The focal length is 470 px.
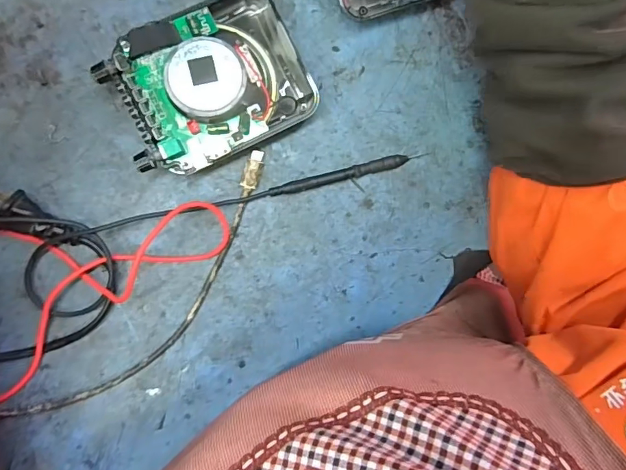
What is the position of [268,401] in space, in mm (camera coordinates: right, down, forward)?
(-21, 81, 251)

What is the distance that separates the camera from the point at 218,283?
1.078ft

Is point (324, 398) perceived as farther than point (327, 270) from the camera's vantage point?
No

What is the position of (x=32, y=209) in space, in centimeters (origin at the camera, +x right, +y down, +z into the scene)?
(-17.0, -1.8, 29.7)

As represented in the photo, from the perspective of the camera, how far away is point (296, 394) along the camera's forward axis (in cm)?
24.8

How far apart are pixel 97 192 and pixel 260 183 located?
0.348 feet

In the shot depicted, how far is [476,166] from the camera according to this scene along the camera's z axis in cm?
33.7

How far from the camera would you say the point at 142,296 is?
1.067ft

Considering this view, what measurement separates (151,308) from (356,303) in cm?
13.8

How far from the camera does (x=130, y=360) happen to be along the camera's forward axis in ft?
1.075

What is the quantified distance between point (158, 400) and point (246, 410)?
104 millimetres

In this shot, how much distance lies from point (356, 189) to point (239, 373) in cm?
14.8

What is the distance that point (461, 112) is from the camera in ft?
1.095

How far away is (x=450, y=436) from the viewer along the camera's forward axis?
0.206m

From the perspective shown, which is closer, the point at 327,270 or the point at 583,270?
the point at 583,270

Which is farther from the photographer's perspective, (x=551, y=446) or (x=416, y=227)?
(x=416, y=227)

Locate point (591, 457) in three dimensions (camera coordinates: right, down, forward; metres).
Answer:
(0.114, 0.089, 0.196)

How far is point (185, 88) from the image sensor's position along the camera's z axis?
0.277m

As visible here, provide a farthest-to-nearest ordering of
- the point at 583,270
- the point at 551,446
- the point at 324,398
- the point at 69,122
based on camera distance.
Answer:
1. the point at 69,122
2. the point at 583,270
3. the point at 324,398
4. the point at 551,446

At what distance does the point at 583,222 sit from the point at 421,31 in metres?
0.174

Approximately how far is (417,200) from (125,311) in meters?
0.212

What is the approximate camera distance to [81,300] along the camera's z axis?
322 millimetres

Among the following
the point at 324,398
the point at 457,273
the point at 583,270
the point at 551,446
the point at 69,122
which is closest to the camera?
the point at 551,446
